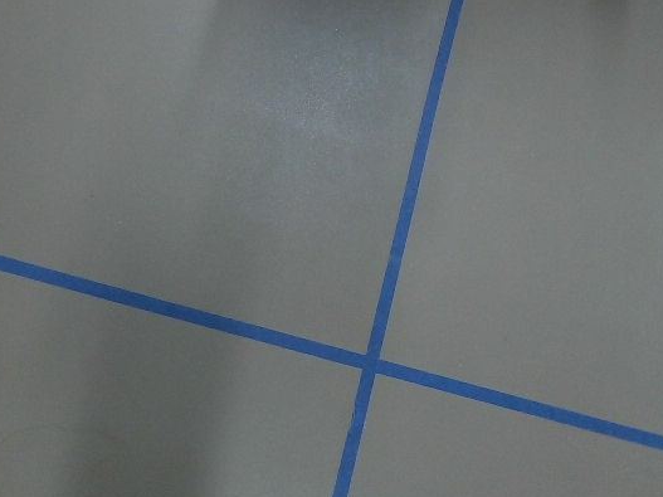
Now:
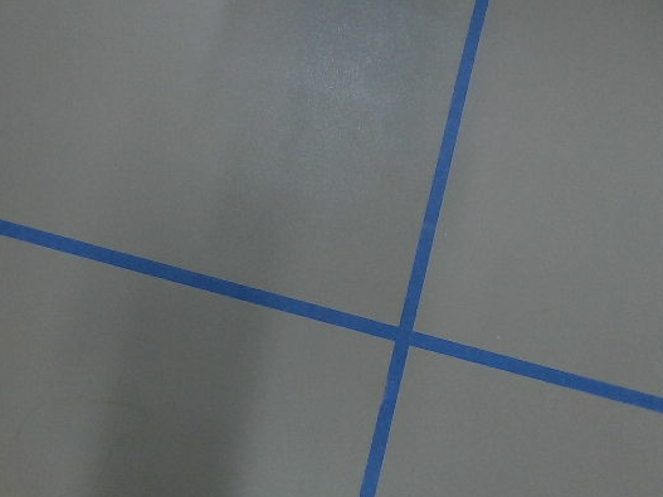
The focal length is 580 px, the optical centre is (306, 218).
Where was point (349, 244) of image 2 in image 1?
[318, 275]
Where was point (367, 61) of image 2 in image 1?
[338, 98]
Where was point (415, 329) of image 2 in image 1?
[382, 357]
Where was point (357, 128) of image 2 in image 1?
[328, 163]
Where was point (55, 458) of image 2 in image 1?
[26, 487]
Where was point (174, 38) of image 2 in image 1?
[151, 73]
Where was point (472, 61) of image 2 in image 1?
[436, 100]
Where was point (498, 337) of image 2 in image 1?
[461, 365]
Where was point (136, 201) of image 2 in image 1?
[111, 232]
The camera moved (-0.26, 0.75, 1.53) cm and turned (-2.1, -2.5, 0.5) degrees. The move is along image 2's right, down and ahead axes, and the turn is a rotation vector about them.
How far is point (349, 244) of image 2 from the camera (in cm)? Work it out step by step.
Match in image 1: (318, 275)
Lens distortion: small
With the camera's turn undone = (318, 275) rotated by (2.1, 2.5, -0.5) degrees = (344, 253)
Parallax in y = 253 - 244 = 9 px, too small to triangulate
Depth by eye ≈ 41.1 cm
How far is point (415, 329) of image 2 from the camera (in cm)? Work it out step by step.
Match in image 1: (382, 357)
Lens distortion: small
With the camera's turn undone = (382, 357) rotated by (2.1, 2.5, -0.5) degrees = (408, 335)
Parallax in x = 408 - 415 = -7 px, too small to triangulate
Depth by eye ≈ 40.4 cm
